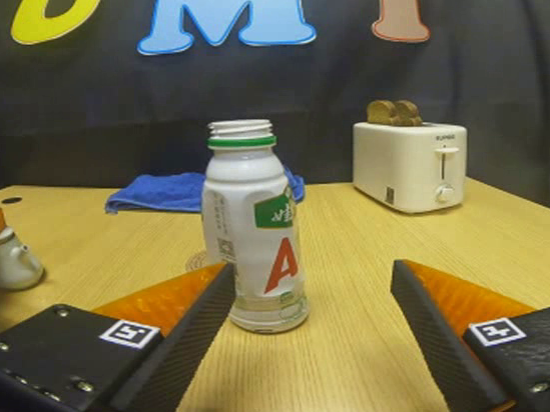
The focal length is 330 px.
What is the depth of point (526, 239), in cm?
32.3
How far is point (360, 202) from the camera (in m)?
0.524
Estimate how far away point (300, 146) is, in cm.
64.7
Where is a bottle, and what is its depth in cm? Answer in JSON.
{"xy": [250, 205], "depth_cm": 16.4}
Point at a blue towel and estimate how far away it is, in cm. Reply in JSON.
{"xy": [156, 192], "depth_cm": 50.6}
